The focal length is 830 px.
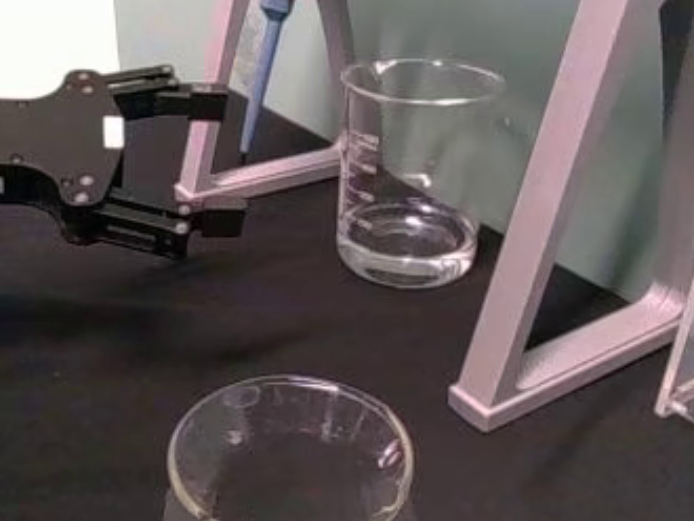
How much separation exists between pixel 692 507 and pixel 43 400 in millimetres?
291

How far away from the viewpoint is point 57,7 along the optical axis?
3.268 ft

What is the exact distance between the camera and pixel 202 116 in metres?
0.397

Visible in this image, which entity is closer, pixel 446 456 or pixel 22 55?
pixel 446 456

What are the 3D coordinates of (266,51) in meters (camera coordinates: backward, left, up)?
(-0.489, 0.049, 0.125)

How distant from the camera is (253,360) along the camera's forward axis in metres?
0.425

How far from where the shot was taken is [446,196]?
48.6 centimetres

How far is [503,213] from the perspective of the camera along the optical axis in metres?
0.572

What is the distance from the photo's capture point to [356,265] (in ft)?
1.665

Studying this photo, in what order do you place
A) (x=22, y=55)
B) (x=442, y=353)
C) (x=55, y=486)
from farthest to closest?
(x=22, y=55), (x=442, y=353), (x=55, y=486)

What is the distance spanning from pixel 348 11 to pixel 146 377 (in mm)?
318

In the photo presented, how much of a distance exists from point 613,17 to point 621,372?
189mm

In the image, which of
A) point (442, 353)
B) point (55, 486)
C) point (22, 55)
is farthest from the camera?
point (22, 55)

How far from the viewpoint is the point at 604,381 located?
0.431 meters

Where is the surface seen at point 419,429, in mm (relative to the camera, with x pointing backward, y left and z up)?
(-389, -32, -78)

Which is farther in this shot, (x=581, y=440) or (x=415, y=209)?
(x=415, y=209)

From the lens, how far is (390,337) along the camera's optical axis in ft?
1.490

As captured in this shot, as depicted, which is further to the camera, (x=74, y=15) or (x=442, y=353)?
(x=74, y=15)

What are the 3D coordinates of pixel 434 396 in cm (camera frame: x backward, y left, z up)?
(-41.2, -4.1, -6.6)

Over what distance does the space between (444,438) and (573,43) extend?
0.180 metres

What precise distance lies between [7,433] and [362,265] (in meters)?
0.228

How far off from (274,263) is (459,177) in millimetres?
124

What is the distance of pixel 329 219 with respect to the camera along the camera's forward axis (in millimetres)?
577
